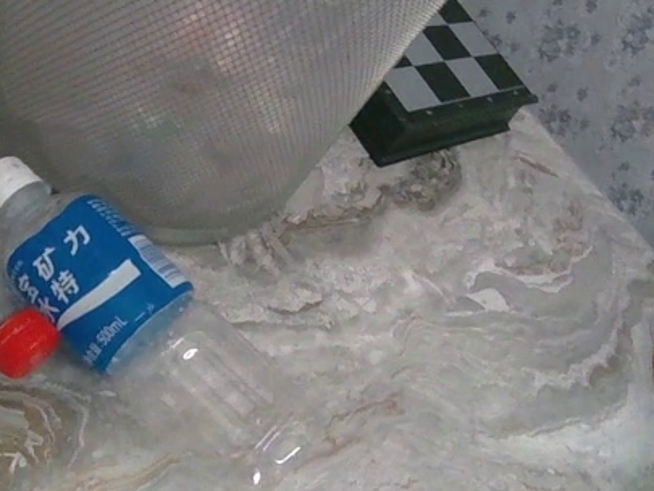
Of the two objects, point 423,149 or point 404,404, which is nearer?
point 404,404

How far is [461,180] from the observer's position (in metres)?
0.54

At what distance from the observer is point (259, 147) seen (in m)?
0.33

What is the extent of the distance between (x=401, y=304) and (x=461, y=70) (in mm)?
232

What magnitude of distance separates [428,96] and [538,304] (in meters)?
0.19

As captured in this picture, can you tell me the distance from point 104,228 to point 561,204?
433 mm

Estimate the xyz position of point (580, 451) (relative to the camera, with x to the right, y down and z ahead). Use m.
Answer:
(0.178, 0.144, 0.435)

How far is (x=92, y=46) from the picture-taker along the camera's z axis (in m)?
0.27

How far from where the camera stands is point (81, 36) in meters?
0.27

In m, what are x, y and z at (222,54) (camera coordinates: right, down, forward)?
(-0.044, -0.080, 0.272)

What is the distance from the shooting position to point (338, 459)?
352 millimetres

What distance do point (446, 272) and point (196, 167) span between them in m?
0.22

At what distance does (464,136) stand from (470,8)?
0.26 meters

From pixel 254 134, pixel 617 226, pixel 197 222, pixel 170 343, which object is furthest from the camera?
pixel 617 226

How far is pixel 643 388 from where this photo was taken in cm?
50.0

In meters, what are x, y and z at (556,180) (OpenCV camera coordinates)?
(0.215, -0.061, 0.606)

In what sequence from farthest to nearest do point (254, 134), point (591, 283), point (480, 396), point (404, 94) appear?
point (591, 283) → point (404, 94) → point (480, 396) → point (254, 134)

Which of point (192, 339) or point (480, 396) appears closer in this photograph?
point (192, 339)

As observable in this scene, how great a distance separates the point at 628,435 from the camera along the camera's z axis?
465mm

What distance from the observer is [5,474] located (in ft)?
0.91

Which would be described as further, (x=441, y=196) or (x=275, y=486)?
(x=441, y=196)

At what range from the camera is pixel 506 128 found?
0.61 m

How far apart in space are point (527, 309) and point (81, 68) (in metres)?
0.36
